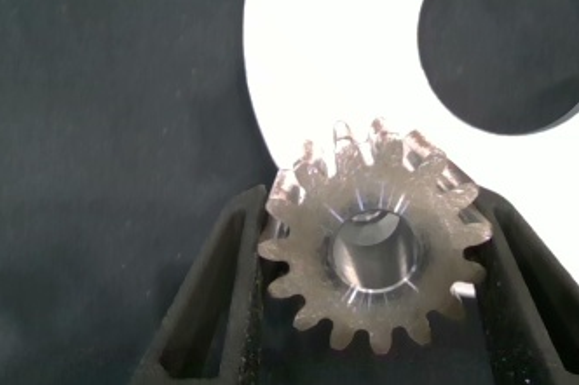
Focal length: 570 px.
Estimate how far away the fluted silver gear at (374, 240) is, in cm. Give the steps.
Actual span ≈ 3.6 cm
Endpoints: (357, 330), (395, 135)
Apparent span = √((395 − 357)² + (330 − 135)²) = 199 px
Distance = focal length × actual span ÷ apparent span = 570 × 3.6 ÷ 199 = 10.3 cm
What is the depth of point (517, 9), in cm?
14.3
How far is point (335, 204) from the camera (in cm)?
9.9
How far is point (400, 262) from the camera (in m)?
0.103
